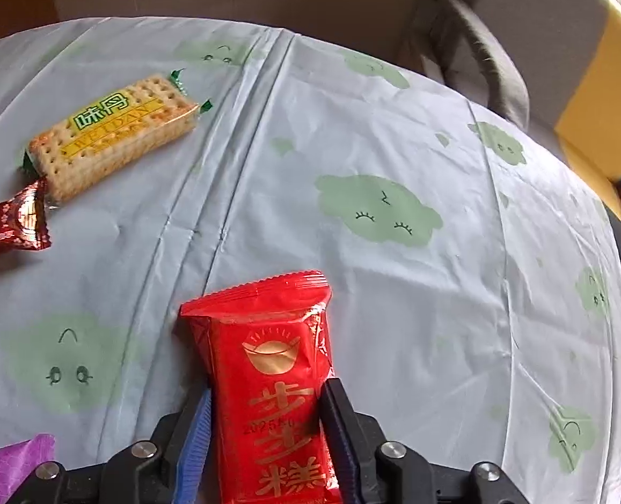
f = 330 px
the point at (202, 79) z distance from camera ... 19.0 centimetres
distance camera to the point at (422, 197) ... 18.2 centimetres
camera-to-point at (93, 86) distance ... 17.3 centimetres
